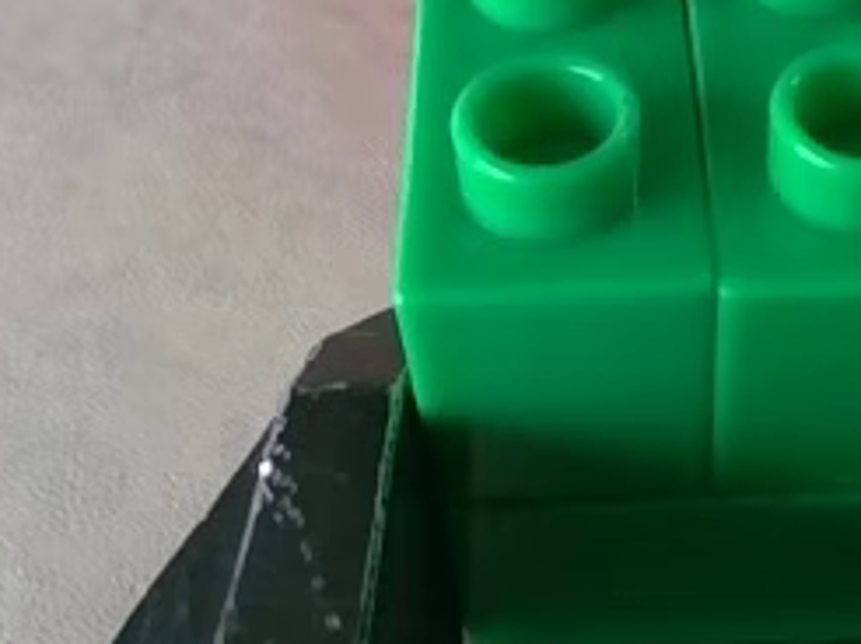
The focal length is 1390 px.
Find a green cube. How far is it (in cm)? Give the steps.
Location: (551, 264)
Endpoints: (404, 189), (705, 189)
Size in pixels = 705 − 404 = 301 px
Physical size ≈ 1.6 cm
Distance from the camera = focal length × physical size ÷ size in pixels = 1390 × 1.6 ÷ 301 = 7.4 cm
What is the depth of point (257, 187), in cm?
11.8
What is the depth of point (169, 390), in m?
0.103
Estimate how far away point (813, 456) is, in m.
0.079
